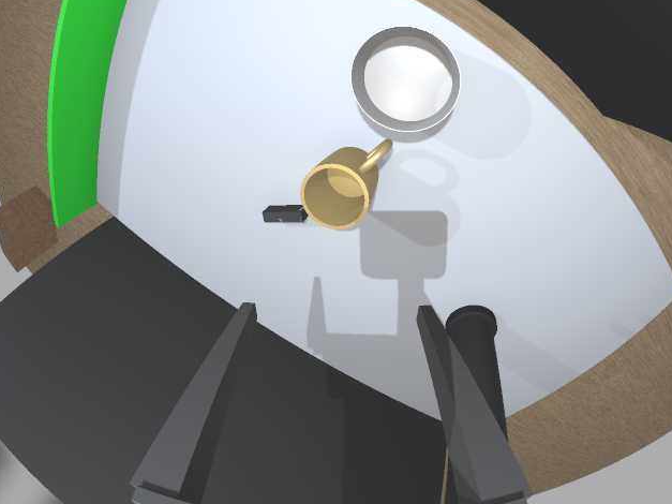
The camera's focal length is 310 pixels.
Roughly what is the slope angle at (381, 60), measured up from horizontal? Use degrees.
0°

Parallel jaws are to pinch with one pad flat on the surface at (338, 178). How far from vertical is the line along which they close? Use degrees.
0°

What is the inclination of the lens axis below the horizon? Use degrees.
54°

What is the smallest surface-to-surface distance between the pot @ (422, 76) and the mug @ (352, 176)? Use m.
0.017 metres

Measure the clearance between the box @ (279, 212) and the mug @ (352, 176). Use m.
0.046 metres

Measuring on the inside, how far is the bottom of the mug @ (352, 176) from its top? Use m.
0.084 metres

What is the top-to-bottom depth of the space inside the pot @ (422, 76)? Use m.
0.070 metres

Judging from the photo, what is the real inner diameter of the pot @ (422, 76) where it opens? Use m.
0.106 metres

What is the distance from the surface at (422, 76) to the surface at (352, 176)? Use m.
0.159 metres

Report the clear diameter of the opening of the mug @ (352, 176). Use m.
0.068 metres

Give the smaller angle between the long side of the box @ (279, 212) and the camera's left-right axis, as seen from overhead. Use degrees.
7°

